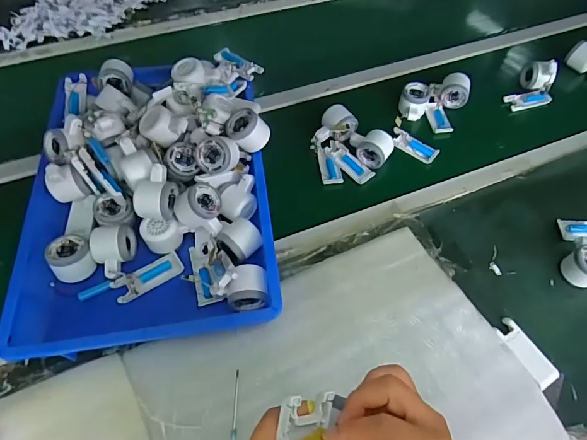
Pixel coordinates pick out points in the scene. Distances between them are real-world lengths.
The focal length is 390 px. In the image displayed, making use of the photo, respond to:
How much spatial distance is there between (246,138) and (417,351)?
17.17 inches

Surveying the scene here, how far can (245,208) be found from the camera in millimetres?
650

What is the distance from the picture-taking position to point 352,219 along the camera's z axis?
693mm

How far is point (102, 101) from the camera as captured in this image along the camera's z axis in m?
0.71

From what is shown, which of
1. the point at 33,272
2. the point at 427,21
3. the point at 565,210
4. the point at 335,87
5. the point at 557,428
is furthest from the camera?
the point at 427,21

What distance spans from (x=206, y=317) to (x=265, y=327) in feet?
0.30

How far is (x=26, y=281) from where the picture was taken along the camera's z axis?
56.9cm

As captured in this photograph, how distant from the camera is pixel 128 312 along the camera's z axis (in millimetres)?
592

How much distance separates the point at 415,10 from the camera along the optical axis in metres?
1.13

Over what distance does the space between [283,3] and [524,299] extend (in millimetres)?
927

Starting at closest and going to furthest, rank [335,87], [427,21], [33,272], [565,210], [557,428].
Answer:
[557,428]
[33,272]
[565,210]
[335,87]
[427,21]

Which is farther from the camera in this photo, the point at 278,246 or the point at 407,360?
the point at 278,246

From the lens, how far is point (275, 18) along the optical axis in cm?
103.4

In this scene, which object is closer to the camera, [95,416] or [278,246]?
[95,416]

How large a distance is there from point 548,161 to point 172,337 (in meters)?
0.75

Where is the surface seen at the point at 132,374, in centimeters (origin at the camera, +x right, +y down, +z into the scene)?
(-22.1, 21.2, 54.5)

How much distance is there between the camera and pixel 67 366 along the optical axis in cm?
55.8

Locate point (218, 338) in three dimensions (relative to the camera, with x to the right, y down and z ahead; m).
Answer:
(-0.109, 0.173, 0.575)

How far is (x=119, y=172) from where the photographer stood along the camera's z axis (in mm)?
631

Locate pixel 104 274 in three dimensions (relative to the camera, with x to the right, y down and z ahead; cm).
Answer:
(-28.8, 8.3, 60.7)

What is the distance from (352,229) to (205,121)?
30.5 centimetres

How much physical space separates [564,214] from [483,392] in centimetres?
37.0
